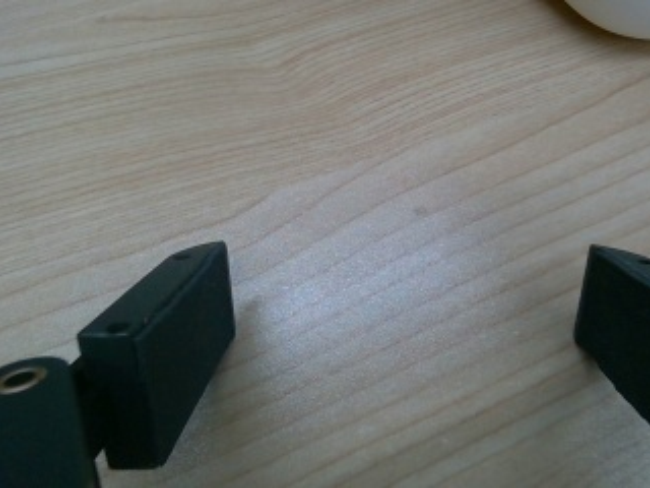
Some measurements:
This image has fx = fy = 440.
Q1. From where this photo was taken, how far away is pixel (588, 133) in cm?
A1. ~12.6 centimeters

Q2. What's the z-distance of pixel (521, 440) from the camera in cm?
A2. ~9.0 centimeters

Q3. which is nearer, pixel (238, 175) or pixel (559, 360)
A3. pixel (559, 360)

